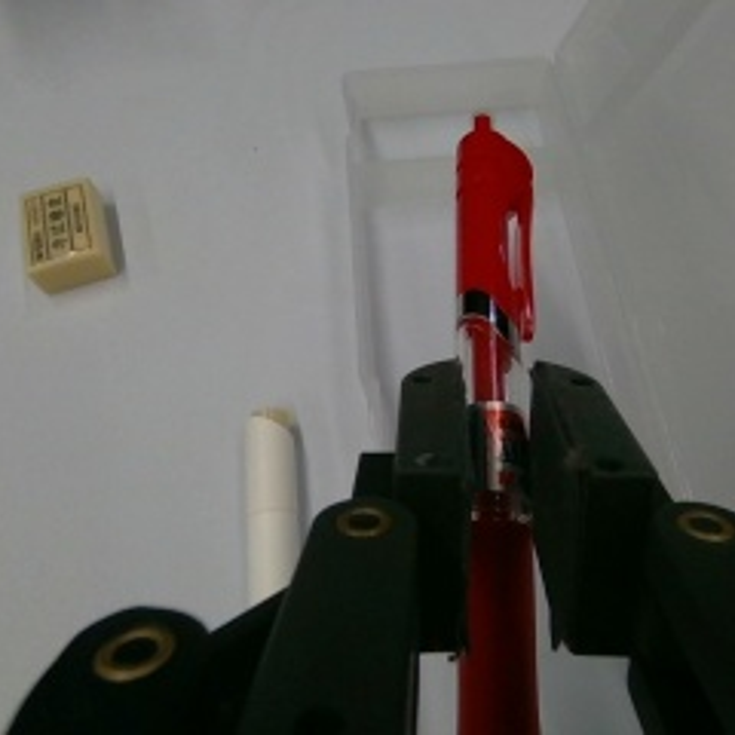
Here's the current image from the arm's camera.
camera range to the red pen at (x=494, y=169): 12.1 cm
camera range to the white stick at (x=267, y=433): 17.3 cm
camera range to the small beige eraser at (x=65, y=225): 20.5 cm
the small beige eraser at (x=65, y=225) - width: 2.3 cm
